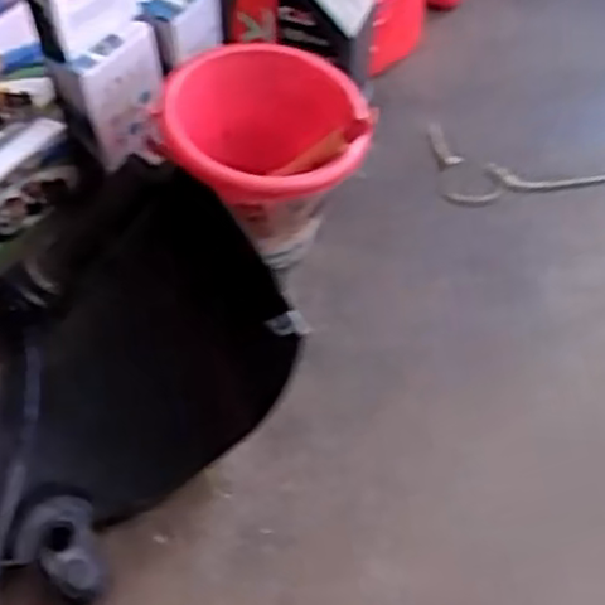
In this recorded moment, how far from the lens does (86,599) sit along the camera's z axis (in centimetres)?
59.5

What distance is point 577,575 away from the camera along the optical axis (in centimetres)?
62.1

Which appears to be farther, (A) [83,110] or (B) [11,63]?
(A) [83,110]

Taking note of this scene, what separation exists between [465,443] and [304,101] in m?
0.30

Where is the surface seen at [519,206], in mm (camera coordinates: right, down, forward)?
(192, -85, 809)

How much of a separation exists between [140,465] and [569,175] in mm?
449

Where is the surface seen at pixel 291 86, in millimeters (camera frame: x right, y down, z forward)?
(-8, -171, 732)

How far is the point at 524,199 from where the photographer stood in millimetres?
812

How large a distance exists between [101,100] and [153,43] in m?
0.06

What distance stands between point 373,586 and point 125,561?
0.17m

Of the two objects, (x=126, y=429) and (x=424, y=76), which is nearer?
(x=126, y=429)

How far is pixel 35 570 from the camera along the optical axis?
608 millimetres

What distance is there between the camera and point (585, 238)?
0.78 meters

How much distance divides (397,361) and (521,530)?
0.521 ft

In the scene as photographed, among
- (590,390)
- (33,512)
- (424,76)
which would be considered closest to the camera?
(33,512)

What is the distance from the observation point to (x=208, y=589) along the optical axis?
62.1cm

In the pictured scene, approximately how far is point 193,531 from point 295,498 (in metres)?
0.07

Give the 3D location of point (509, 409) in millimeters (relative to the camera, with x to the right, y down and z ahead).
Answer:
(156, 80, 694)

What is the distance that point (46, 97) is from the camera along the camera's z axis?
0.71 m

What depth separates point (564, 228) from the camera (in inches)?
31.07

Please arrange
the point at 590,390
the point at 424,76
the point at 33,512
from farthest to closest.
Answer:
the point at 424,76 > the point at 590,390 > the point at 33,512

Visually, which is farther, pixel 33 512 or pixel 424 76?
pixel 424 76

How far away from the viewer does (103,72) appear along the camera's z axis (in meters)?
0.71
